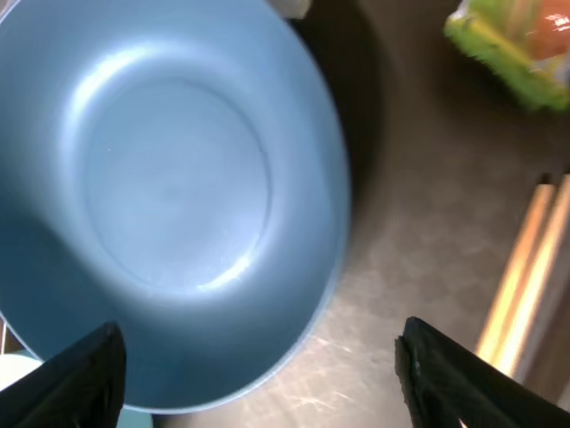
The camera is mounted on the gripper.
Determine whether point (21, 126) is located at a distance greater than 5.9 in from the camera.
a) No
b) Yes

b)

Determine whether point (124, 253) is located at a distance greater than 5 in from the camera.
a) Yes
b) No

a)

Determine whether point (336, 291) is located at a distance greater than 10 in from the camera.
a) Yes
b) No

b)

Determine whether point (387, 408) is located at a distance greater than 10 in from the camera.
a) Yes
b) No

b)

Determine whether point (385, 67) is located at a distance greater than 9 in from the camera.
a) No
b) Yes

a)

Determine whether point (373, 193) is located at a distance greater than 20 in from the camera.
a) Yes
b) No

b)

